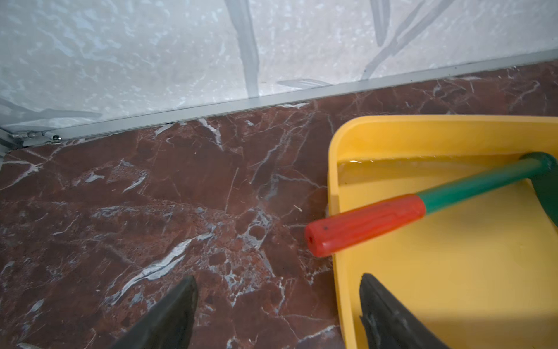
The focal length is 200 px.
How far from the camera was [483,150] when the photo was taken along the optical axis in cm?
26.1

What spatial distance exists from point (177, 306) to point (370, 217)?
5.69 inches

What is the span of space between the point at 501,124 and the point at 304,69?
253 mm

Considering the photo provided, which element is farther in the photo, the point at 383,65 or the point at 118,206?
the point at 383,65

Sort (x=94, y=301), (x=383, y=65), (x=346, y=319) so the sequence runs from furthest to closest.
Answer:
1. (x=383, y=65)
2. (x=94, y=301)
3. (x=346, y=319)

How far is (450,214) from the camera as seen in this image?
0.249m

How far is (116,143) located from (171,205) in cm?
12.9

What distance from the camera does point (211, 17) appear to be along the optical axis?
228 millimetres

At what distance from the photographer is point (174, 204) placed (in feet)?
0.842

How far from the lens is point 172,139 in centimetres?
29.0

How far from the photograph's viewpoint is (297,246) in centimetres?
24.0

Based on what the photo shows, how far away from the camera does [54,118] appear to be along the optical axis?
0.973 ft

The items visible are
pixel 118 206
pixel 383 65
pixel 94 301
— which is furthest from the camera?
pixel 383 65

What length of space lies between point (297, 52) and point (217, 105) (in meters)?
0.148

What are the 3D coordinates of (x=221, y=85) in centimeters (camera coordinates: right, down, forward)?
(-9.1, -13.2, 31.0)

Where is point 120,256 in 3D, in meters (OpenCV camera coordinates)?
(-0.189, 0.091, 0.234)

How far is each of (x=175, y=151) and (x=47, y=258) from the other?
183mm

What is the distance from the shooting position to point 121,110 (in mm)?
312

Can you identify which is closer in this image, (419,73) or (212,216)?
(212,216)

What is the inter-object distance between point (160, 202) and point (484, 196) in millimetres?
424

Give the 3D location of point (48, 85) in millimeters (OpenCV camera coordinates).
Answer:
(-300, -109, 253)

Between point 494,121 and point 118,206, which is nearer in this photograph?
point 494,121

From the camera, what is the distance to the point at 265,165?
0.277 m
